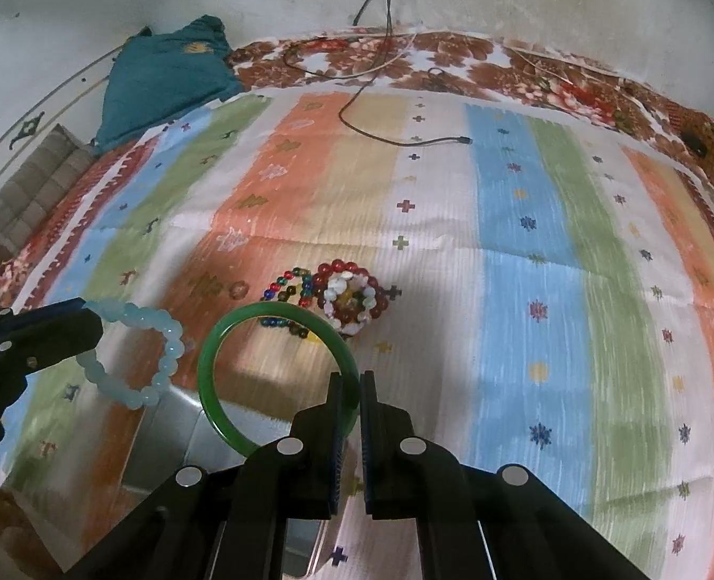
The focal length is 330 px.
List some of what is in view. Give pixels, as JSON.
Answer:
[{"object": "green bangle", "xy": [231, 416]}]

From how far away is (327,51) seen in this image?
686 mm

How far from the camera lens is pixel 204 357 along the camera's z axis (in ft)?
0.404

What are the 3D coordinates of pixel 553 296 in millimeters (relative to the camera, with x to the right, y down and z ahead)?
(190, 5, 275)

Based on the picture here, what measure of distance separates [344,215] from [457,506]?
13.01 inches

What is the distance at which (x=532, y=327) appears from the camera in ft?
0.855

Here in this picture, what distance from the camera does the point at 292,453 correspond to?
0.071 metres

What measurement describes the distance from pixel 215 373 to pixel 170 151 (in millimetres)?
492

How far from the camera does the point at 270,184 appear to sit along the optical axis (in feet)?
1.329

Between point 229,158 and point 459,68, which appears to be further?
point 459,68

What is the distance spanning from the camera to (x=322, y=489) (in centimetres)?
6.4

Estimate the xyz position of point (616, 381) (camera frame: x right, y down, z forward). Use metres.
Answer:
(0.240, 0.080, 0.221)

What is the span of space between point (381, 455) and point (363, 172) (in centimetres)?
38.0

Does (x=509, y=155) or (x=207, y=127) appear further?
(x=207, y=127)

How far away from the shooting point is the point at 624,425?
19.6 cm

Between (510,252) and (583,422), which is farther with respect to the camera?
(510,252)

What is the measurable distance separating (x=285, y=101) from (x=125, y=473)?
2.098 feet

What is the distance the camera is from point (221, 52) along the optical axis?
0.736 meters
